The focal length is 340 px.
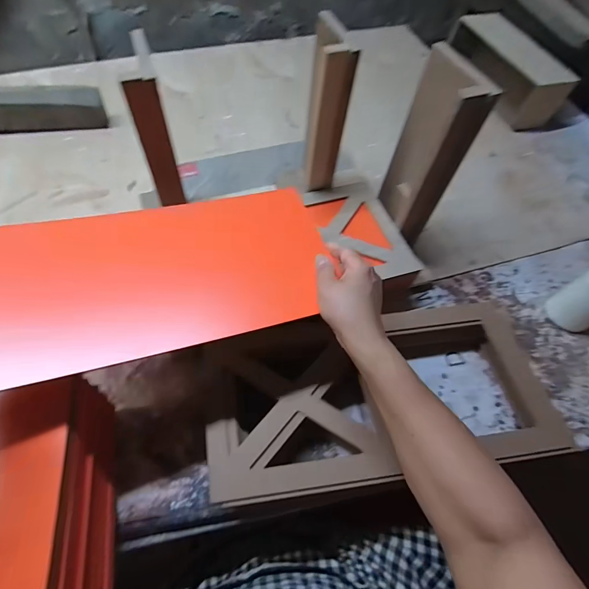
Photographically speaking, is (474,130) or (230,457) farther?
(474,130)

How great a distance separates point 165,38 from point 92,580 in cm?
185.6

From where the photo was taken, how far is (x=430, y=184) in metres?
0.478

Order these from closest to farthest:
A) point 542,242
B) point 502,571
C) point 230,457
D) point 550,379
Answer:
point 502,571 < point 230,457 < point 550,379 < point 542,242

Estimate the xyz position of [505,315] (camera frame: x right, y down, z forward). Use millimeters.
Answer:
(322, 36, 561)

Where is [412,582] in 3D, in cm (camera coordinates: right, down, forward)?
(13.5, 34.0, 39.6)

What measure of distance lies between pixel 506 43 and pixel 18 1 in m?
1.621

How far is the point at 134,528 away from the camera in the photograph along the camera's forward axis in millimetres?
355

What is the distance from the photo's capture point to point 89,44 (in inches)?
54.04

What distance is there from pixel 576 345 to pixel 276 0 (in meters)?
1.677

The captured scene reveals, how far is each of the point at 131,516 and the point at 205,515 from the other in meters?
0.083

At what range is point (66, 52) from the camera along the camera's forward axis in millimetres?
1364

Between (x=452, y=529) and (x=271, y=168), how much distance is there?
2.062 ft

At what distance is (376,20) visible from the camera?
68.30 inches

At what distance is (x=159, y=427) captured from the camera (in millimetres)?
415

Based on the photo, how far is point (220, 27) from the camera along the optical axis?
1.524m

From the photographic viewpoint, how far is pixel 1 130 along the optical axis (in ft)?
2.193

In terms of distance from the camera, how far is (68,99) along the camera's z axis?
26.44 inches

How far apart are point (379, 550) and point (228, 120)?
83.0 centimetres

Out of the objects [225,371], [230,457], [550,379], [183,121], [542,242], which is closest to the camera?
[230,457]

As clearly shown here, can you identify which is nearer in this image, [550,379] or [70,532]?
[70,532]

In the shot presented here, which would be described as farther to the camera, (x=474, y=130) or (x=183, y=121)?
(x=183, y=121)

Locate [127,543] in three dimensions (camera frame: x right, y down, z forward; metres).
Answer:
(-0.194, 0.287, 0.357)
